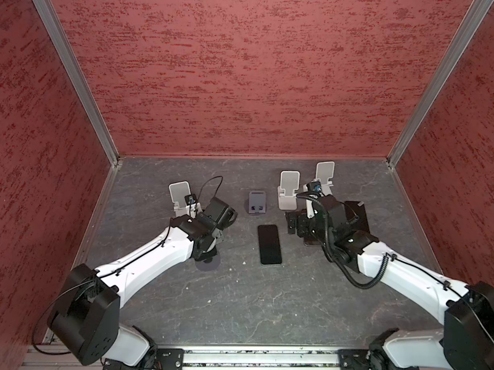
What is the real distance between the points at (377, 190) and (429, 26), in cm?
55.9
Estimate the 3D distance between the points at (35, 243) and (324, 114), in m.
1.02
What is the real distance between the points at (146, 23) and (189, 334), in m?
0.89
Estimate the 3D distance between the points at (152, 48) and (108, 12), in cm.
14.2
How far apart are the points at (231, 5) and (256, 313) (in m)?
0.87
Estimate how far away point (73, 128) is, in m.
0.97
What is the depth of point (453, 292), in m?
0.46
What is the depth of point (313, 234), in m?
0.73
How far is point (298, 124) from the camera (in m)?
1.13
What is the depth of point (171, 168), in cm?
120.4
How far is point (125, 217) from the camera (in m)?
1.05
